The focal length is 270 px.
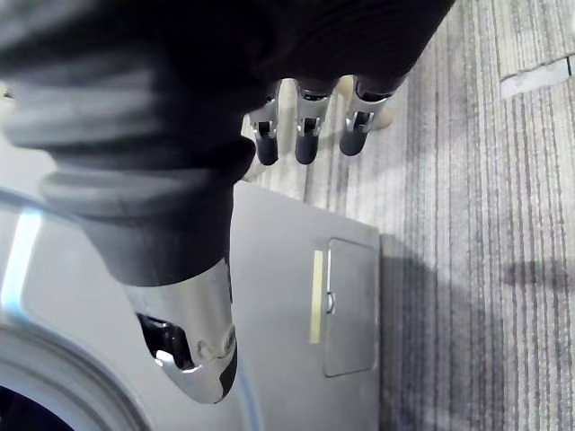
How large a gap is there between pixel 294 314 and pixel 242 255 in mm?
77

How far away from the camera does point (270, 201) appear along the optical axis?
0.26 meters

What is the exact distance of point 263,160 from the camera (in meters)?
0.16

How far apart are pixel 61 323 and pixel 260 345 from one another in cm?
13.4

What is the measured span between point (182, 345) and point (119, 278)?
0.082 feet

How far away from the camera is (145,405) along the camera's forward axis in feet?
0.54

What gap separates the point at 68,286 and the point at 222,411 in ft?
0.43

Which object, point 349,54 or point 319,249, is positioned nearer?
point 349,54

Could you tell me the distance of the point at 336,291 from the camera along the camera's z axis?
0.29 m

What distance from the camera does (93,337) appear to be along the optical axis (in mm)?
152

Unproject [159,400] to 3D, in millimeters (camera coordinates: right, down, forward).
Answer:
(-76, 110, 169)

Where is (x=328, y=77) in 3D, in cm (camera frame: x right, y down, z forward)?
(1.2, -3.8, 6.9)

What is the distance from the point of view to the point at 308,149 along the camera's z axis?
169 mm

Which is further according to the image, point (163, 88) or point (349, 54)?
point (349, 54)

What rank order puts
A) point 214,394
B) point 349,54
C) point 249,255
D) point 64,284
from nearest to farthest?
point 349,54 → point 214,394 → point 64,284 → point 249,255

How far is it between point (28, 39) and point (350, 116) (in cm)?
13.6

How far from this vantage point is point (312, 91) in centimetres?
12.0

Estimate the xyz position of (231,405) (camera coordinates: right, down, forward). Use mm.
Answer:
(-36, 131, 197)

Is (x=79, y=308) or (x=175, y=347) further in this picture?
(x=79, y=308)

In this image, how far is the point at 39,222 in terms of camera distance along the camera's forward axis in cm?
14.3

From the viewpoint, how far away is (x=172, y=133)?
4.5 centimetres

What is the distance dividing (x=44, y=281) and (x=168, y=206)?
141 mm

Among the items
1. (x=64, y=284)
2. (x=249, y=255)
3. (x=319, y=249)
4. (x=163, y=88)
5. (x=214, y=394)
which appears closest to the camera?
(x=163, y=88)
